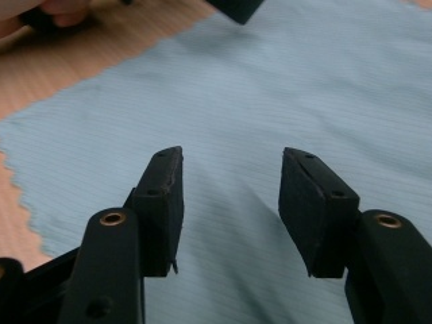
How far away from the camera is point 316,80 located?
0.158 meters

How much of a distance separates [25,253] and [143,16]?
17.0cm

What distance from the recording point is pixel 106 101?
0.532 feet

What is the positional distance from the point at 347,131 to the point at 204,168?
2.70 inches

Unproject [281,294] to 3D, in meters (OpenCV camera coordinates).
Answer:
(0.022, 0.046, 0.101)

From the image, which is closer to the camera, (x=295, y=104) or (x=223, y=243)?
(x=223, y=243)

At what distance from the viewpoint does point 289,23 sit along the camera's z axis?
0.190m

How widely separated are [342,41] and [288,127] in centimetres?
7.7

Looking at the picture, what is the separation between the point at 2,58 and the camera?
19.4cm

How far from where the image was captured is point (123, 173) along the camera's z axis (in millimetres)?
134

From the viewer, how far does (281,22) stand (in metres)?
0.192

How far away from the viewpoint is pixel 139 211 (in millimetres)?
72

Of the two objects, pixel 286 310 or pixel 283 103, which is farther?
pixel 283 103

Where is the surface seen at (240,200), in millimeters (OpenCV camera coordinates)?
(10, 16, 122)

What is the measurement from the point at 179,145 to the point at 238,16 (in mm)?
86

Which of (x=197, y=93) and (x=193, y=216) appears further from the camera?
(x=197, y=93)

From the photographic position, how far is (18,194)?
0.433 feet

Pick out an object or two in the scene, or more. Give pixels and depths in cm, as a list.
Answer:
- cloth (328, 101): 14.9 cm
